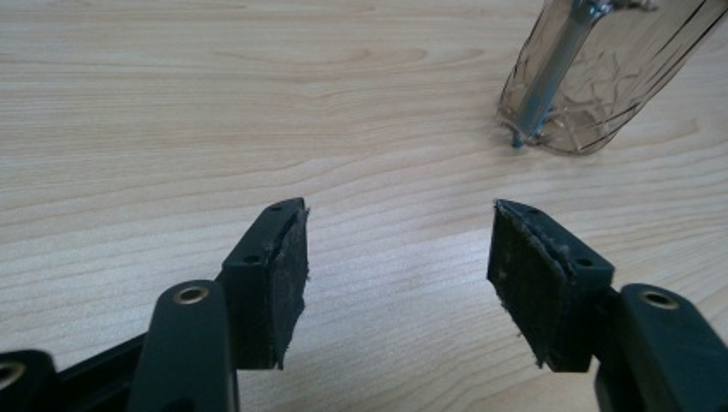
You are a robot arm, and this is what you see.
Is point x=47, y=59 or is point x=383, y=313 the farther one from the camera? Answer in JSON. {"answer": "point x=47, y=59"}
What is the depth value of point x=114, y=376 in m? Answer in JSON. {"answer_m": 0.061}
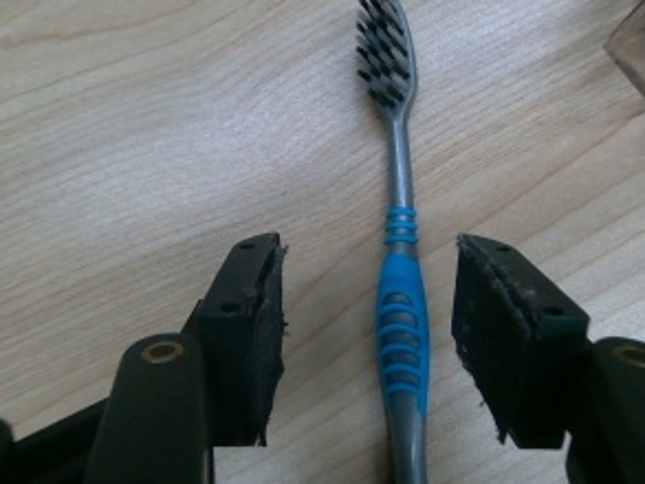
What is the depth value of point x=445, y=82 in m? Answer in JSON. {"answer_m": 0.131}
